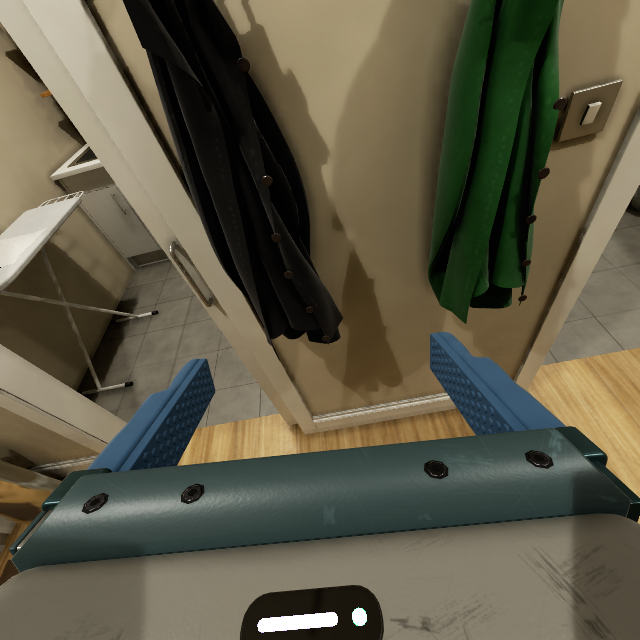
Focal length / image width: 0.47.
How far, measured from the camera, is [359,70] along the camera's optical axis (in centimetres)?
53.5

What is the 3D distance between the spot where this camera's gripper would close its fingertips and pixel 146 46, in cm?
44.9

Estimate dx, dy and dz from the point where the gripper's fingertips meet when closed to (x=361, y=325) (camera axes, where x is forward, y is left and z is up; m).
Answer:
(0.859, -0.133, 0.004)

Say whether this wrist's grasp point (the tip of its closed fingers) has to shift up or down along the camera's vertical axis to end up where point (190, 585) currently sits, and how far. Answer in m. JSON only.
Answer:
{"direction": "down", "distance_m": 0.019}

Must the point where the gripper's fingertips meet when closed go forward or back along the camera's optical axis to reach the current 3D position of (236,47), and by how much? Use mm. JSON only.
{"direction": "forward", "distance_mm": 274}

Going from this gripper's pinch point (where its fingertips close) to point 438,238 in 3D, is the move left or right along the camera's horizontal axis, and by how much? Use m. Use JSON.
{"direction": "right", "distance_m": 0.249}

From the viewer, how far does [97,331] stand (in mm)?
2369

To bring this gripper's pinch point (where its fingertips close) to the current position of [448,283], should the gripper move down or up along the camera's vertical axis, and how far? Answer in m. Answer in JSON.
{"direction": "up", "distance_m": 0.107}

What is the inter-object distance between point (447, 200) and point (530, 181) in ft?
0.441

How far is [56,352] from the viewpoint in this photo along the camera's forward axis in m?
2.015

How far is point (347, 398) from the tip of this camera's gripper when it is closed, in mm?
1253

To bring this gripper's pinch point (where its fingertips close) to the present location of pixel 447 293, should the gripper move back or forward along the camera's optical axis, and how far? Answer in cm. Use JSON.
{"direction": "forward", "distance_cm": 59.6}

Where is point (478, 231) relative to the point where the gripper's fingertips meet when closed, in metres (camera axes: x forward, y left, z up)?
(0.429, -0.293, 0.185)

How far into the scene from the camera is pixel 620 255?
1864 mm

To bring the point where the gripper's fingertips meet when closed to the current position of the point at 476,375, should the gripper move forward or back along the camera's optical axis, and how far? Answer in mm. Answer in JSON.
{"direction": "back", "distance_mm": 44}

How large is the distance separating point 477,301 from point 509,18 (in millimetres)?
569

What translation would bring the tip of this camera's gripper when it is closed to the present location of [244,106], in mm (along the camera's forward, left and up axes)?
(317, 113, 342)

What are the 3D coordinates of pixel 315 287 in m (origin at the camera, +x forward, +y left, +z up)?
(0.688, 0.010, 0.070)

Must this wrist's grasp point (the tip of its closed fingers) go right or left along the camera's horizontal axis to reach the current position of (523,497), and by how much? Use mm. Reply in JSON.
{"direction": "right", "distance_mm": 37}
